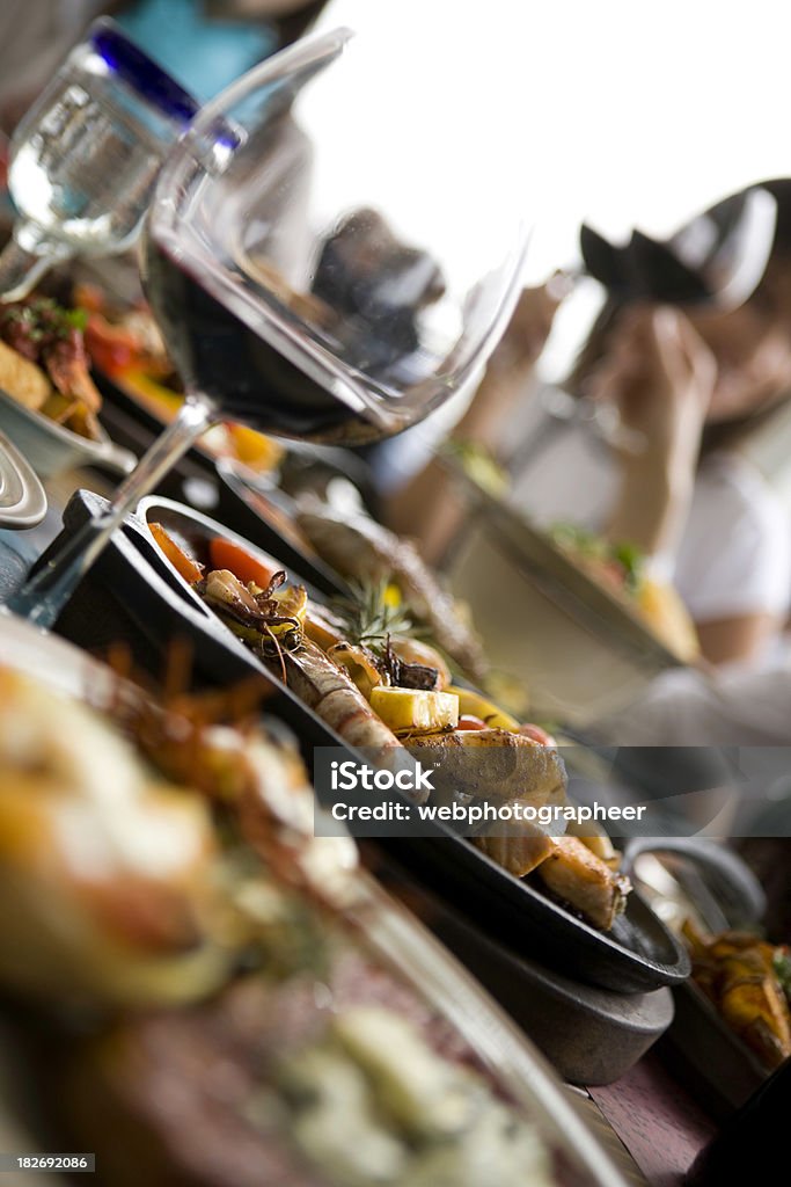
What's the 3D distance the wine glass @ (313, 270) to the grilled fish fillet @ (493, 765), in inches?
8.1 inches.
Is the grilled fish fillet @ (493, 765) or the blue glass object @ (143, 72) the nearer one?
The grilled fish fillet.
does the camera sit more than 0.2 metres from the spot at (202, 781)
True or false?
True.
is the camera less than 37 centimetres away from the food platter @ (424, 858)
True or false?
False.
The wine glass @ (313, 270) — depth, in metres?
0.596 metres.
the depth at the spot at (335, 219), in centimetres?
60.1 centimetres.
